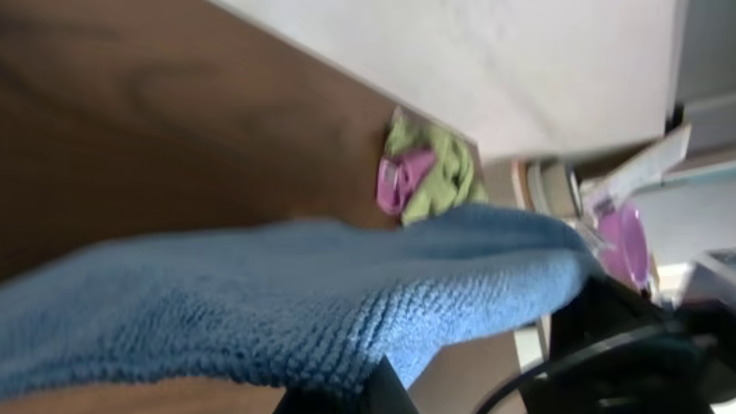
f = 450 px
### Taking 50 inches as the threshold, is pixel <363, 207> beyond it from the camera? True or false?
false

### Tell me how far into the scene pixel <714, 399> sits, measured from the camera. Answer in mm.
226

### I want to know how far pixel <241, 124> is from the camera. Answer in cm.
37.9

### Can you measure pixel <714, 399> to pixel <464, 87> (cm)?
58.4

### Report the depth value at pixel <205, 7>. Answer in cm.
37.0

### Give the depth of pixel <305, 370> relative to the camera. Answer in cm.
7.4

